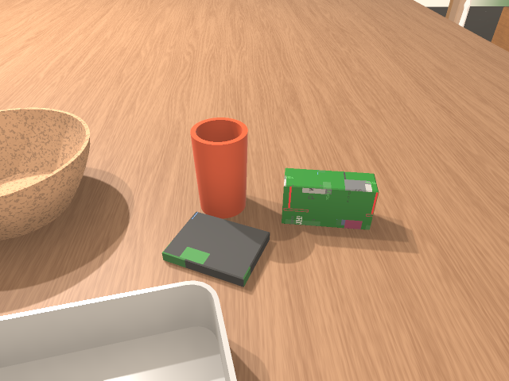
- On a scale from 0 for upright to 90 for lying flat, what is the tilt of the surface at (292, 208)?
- 0 degrees
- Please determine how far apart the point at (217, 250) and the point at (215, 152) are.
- 6.9 centimetres
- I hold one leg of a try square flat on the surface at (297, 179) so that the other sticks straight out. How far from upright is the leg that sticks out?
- 0 degrees
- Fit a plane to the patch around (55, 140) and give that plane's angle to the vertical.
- 27 degrees
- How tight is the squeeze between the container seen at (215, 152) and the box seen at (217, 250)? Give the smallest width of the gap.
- 0.7 centimetres
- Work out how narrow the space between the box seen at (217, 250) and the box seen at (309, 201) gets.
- 2.1 centimetres
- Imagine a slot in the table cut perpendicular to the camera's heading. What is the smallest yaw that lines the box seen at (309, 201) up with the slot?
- 6 degrees
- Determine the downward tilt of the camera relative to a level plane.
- 37 degrees
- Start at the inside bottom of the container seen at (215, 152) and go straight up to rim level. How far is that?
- 6.5 centimetres
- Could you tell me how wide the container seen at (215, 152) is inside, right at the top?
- 3.4 centimetres
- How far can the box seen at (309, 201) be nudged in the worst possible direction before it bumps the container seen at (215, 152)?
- 3.0 centimetres
